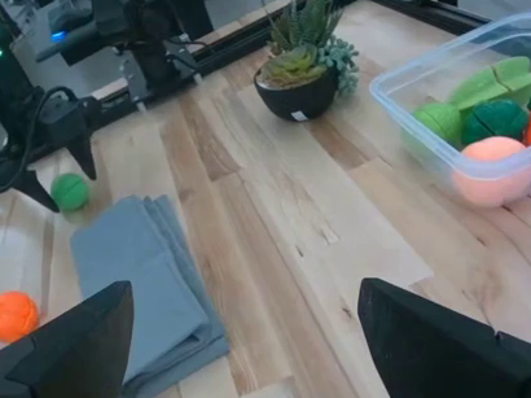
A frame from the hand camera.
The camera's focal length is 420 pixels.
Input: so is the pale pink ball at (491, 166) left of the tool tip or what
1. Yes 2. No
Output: 2
